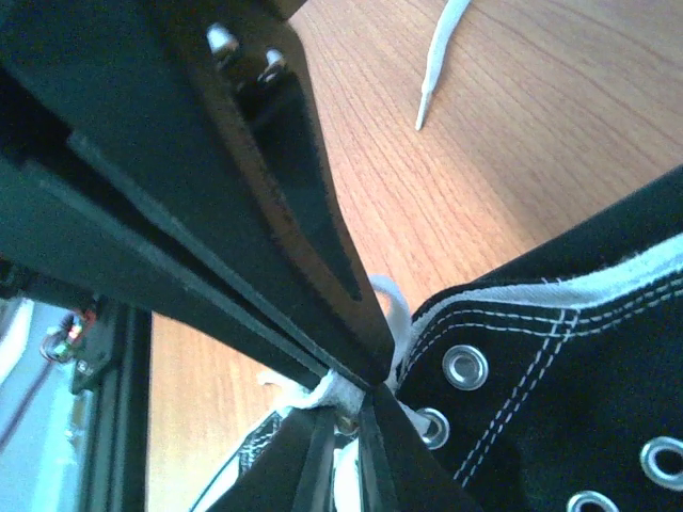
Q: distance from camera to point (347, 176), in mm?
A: 226
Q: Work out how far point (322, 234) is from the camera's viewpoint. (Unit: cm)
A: 8.9
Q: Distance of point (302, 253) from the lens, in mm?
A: 66
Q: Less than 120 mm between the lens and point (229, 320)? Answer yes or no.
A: yes
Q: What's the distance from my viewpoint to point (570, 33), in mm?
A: 167
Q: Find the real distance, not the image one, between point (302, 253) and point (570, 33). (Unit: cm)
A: 16.7
